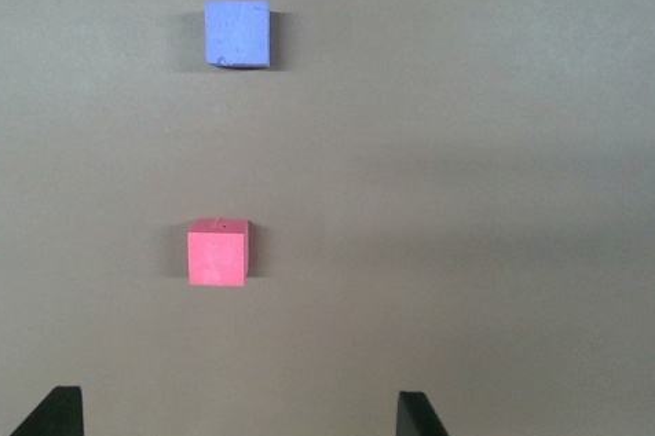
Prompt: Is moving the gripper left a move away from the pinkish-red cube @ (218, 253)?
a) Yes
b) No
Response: b

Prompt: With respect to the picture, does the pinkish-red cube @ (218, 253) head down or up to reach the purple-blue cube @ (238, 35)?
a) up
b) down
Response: a

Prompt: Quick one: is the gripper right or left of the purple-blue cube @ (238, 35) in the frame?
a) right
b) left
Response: a

